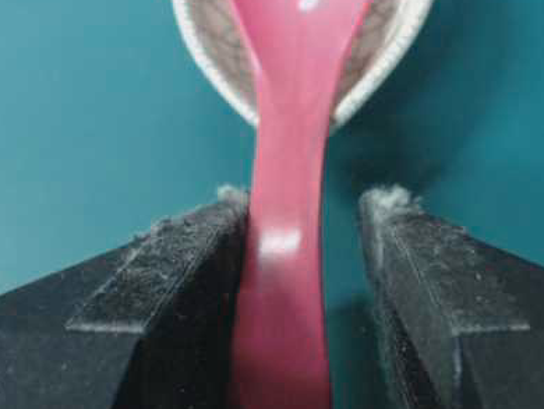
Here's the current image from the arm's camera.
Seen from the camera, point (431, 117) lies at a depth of 202 mm.
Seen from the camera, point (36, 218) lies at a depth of 209 mm.
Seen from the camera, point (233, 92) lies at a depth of 188 mm.
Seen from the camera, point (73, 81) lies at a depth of 228 mm.
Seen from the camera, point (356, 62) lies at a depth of 192 mm.
